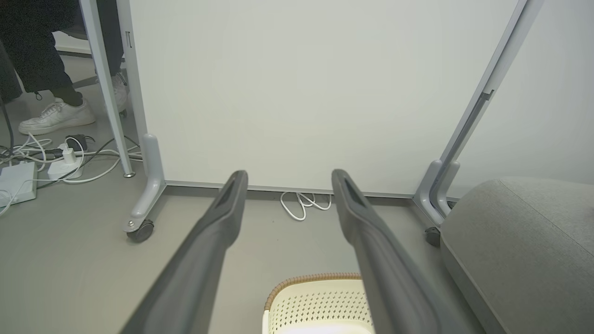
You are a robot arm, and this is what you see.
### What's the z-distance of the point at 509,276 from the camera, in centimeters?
roughly 43.9 centimeters

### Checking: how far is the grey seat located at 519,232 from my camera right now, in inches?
roughly 17.4 inches

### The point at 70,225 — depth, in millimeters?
roughly 622 millimeters

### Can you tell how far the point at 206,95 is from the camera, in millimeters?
roughly 609 millimeters

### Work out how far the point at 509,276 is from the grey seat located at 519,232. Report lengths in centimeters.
roughly 9.2 centimeters

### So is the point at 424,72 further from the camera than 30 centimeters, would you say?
yes

